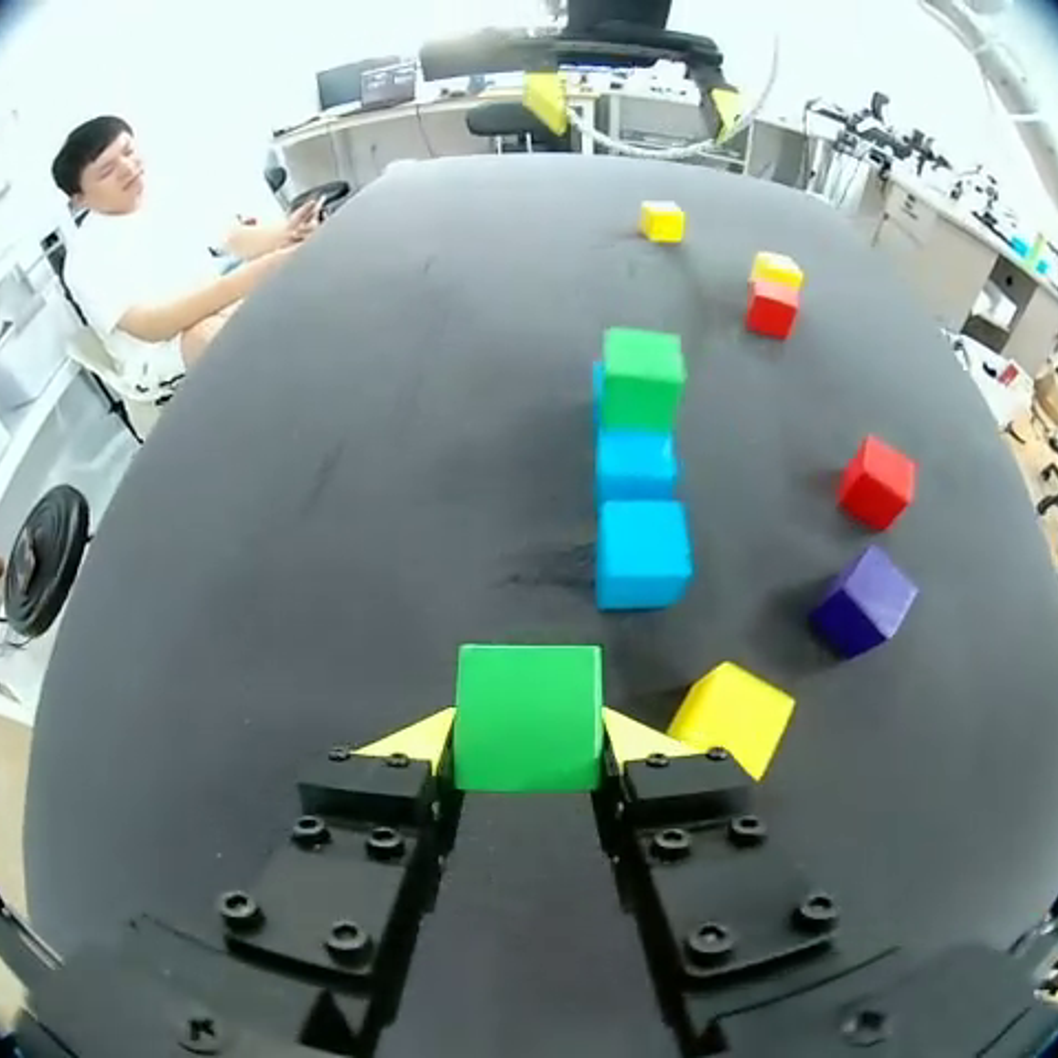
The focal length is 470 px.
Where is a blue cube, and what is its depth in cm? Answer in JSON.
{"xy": [644, 541], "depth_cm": 16.2}
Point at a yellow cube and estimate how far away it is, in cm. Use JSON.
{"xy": [732, 710], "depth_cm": 13.1}
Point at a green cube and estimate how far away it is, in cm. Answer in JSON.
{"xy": [527, 737], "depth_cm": 8.8}
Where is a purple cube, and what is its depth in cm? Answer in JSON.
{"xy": [860, 616], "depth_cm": 14.5}
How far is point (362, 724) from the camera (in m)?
0.162
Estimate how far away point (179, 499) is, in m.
0.221
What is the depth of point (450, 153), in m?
1.963
